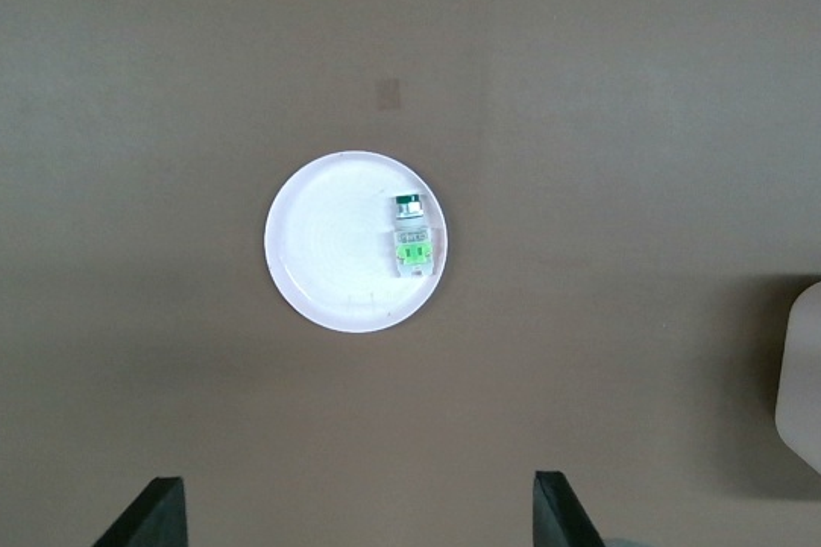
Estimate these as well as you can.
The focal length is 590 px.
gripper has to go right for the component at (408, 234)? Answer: yep
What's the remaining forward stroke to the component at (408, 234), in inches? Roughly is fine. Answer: 17 inches
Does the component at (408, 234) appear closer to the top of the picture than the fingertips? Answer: yep
